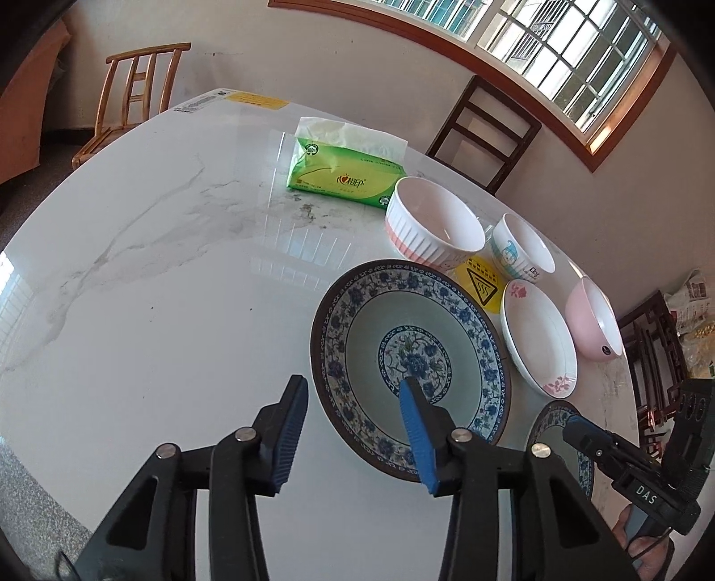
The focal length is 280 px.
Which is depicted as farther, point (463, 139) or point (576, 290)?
point (463, 139)

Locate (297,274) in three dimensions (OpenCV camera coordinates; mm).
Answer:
(-49, -30, 237)

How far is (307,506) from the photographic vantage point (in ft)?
0.479

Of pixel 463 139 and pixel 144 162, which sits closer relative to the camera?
pixel 144 162

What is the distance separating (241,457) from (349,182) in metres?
0.286

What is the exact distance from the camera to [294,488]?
150 millimetres

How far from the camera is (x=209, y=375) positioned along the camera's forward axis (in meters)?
0.169

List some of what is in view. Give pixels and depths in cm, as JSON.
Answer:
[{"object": "big plate", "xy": [411, 344], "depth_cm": 23.3}]

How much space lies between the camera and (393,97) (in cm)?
79.7

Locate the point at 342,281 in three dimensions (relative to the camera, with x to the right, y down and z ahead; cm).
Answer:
(-0.8, -2.2, 22.0)

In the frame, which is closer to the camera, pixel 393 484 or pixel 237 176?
pixel 393 484

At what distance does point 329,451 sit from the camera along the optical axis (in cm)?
17.1

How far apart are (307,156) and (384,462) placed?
294 millimetres

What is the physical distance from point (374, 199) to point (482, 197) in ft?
1.084

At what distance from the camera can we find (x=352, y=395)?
0.619 ft

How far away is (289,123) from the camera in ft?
1.282

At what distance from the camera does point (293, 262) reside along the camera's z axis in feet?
0.794

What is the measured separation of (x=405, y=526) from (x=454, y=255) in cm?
24.0
